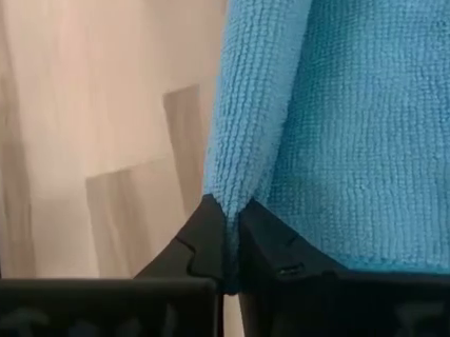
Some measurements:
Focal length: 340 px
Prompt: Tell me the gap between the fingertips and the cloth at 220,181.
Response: 1.1 centimetres

